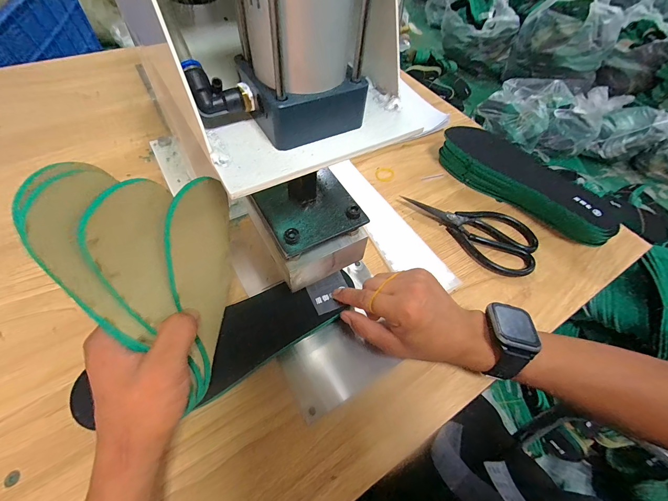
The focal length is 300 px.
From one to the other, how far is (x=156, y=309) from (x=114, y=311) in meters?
0.03

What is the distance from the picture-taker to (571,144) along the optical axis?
1717 millimetres

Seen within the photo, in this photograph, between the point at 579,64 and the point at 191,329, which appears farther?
the point at 579,64

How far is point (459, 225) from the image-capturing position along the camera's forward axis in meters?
0.41

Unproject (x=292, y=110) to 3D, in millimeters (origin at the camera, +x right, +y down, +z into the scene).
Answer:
(-22, -75, 158)

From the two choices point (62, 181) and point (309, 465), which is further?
point (309, 465)

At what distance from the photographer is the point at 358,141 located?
0.18 metres

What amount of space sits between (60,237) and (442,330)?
26.9 centimetres

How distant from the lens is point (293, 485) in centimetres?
24.8

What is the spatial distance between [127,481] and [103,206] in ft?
0.53

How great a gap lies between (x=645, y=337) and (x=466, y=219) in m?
0.56

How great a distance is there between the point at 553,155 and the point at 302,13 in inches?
82.37

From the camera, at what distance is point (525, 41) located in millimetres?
2159

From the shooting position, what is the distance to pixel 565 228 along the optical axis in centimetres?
41.3

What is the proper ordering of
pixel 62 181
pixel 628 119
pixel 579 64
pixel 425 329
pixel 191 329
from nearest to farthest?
1. pixel 62 181
2. pixel 191 329
3. pixel 425 329
4. pixel 628 119
5. pixel 579 64

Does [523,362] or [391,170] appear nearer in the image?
[523,362]

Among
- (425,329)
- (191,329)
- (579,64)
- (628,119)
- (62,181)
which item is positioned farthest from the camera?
(579,64)

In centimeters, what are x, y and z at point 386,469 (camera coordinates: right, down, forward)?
(4.6, 19.3, 26.1)

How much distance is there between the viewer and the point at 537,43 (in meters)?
2.03

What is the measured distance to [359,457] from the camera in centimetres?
26.3

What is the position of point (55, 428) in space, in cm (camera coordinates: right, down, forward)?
(-24.7, 15.8, 26.3)

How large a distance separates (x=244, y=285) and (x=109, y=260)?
18.8 cm

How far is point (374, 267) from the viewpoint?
0.38m
